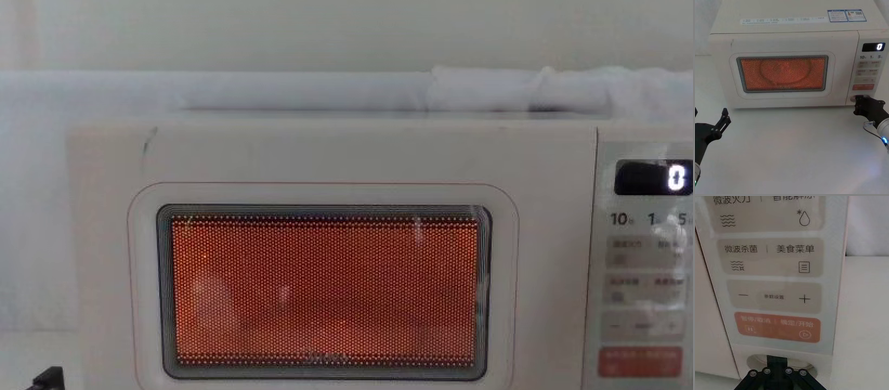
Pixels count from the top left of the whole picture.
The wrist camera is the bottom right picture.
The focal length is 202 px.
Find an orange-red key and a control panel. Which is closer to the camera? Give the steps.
Orange-red key: at (776, 327), depth: about 13.7 cm
Control panel: at (771, 260), depth: about 11.0 cm
Comparison: 11.0 < 13.7
Answer: control panel
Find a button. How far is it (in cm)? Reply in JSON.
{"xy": [779, 367], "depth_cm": 14.4}
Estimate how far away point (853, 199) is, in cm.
35.0
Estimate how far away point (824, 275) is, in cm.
10.8
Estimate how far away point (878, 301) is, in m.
0.28
